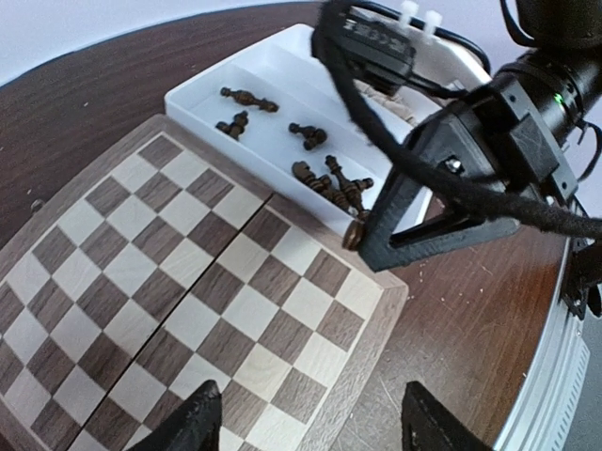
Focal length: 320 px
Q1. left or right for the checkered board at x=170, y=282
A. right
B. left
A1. B.

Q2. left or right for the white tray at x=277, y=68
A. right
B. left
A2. B.

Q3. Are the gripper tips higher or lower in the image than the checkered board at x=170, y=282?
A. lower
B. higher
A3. A.

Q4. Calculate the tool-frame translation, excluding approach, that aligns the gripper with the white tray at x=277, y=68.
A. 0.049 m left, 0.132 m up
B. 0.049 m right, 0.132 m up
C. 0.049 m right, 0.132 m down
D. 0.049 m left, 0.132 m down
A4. A.

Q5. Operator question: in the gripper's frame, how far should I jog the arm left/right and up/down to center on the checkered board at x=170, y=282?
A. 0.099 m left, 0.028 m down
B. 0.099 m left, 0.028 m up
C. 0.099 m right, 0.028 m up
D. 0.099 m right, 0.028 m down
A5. A.

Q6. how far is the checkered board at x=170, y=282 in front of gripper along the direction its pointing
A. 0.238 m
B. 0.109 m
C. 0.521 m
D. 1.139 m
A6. B.

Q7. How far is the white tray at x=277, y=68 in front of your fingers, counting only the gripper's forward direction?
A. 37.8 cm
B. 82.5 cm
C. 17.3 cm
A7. A.

